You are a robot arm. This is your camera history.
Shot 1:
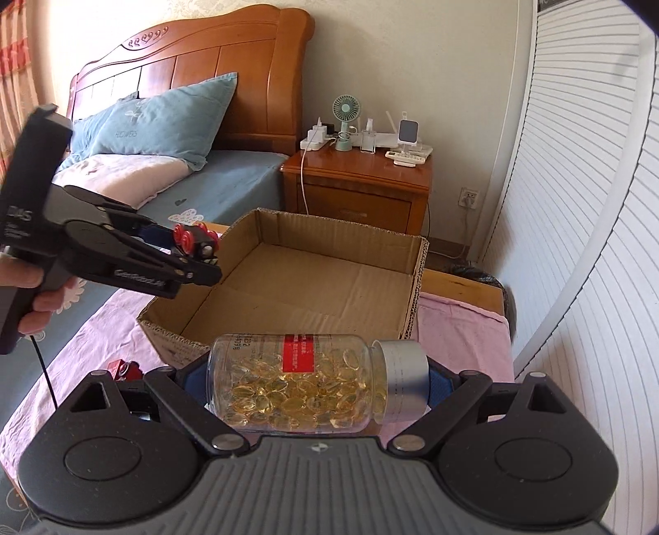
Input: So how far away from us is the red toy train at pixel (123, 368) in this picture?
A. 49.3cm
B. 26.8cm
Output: B
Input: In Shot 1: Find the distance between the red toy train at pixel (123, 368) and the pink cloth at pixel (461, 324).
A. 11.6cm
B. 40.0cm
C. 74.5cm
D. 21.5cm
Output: B
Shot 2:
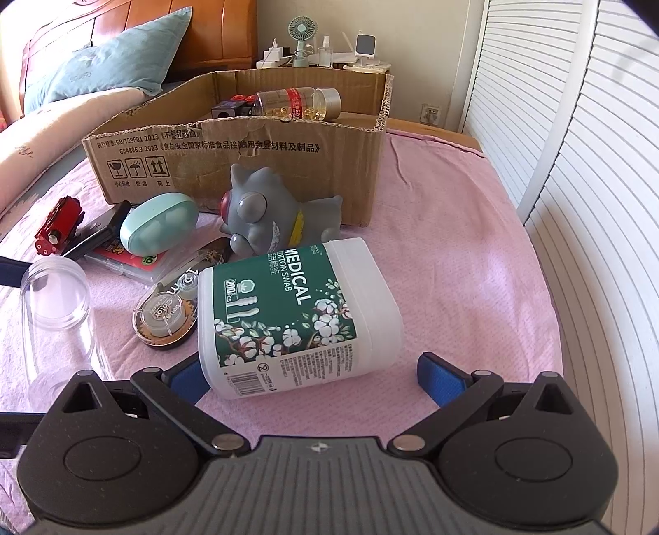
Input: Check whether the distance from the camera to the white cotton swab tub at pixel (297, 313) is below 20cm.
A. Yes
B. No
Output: A
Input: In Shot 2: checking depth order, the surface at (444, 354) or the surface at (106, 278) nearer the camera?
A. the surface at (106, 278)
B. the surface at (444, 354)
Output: B
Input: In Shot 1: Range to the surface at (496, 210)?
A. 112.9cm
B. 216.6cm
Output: A
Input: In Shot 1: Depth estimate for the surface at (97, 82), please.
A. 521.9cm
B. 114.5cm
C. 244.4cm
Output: B
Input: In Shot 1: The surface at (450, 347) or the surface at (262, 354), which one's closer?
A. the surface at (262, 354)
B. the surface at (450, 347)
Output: A
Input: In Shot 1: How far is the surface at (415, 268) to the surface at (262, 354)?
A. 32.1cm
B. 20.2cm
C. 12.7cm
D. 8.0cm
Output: A
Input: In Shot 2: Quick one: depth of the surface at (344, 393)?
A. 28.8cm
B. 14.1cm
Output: B
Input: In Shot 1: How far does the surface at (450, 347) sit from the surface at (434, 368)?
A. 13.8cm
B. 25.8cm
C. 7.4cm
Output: B
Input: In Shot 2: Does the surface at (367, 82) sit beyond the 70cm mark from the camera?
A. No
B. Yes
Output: A
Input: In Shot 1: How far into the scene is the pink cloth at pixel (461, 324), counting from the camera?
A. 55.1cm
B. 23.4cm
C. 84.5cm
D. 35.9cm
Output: D
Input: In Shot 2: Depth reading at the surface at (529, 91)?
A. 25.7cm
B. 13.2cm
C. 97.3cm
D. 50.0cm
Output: D
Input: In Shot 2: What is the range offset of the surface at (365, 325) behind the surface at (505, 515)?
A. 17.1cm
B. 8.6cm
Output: B
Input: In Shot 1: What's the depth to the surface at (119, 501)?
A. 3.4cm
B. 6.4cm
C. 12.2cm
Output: A
